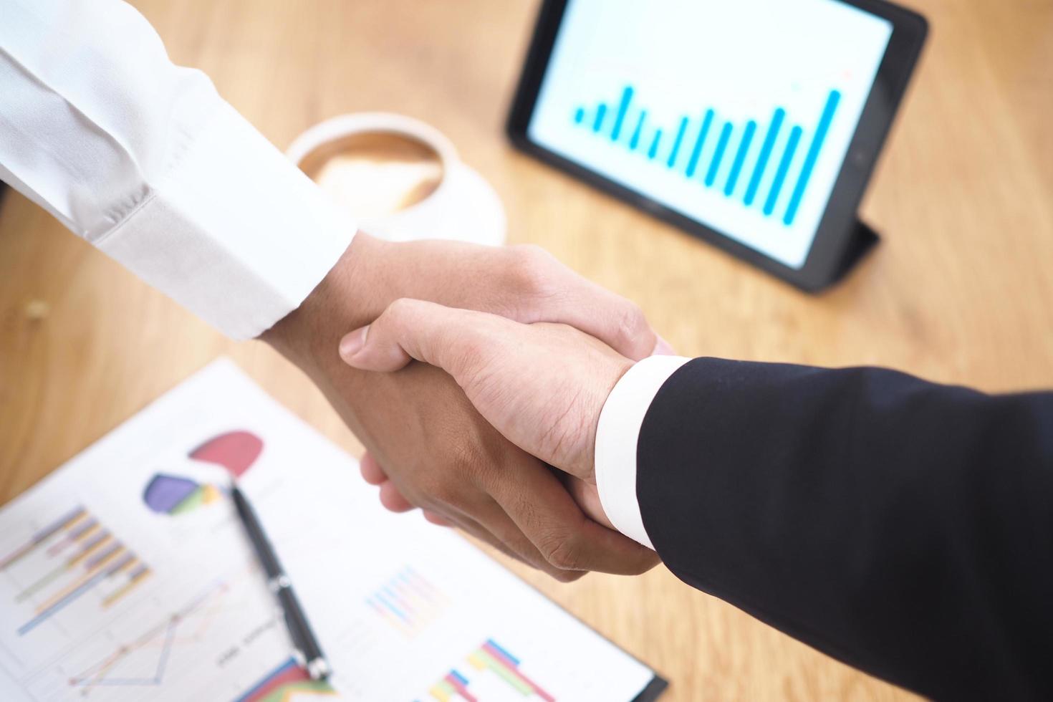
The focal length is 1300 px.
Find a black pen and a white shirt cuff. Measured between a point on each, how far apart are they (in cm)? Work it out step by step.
Black pen: pixel (284, 590), depth: about 62.5 cm
White shirt cuff: pixel (232, 230), depth: about 61.2 cm
Difference across the image: about 17.4 cm
Depth difference = 62.5 - 61.2 = 1.3 cm
Total distance = sqrt(difference across the image^2 + depth difference^2) = sqrt(17.4^2 + 1.3^2) = 17.4 cm
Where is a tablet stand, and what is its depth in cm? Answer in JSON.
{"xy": [856, 249], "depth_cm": 76.1}
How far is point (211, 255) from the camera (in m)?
0.615
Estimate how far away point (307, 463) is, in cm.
68.1
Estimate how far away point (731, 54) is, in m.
0.739
